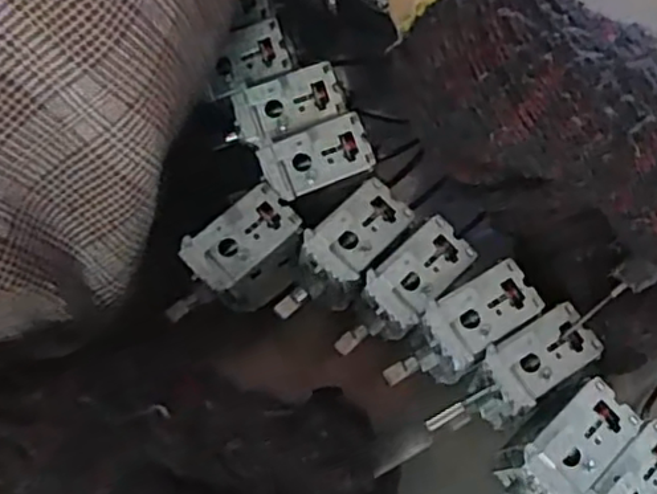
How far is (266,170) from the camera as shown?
276 millimetres

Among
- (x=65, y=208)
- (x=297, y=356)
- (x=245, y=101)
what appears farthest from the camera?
(x=297, y=356)

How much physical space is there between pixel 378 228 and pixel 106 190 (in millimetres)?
85

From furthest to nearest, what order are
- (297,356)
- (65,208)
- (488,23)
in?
(297,356) → (65,208) → (488,23)

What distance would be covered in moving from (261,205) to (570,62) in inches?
4.63

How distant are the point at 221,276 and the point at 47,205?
0.181 feet

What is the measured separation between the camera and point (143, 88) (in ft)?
0.746

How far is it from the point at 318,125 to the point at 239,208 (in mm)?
41

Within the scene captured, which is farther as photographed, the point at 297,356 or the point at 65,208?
the point at 297,356

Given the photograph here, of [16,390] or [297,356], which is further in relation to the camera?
[297,356]

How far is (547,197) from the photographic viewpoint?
24.5cm

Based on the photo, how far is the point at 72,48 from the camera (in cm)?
21.4

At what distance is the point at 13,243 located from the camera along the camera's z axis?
23.8 cm

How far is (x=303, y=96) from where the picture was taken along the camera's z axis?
287 mm

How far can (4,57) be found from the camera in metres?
0.218

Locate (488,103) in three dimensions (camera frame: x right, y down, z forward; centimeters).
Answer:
(4.9, -4.3, 22.5)

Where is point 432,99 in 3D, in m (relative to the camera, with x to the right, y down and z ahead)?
(0.035, -0.047, 0.244)

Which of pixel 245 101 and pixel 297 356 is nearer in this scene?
pixel 245 101

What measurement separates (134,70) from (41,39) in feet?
0.074

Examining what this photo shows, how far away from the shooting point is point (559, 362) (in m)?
0.237

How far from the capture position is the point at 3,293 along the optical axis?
0.783ft

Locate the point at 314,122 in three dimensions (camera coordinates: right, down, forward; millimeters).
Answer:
(-3, -45, 285)

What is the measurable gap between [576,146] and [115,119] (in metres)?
0.131
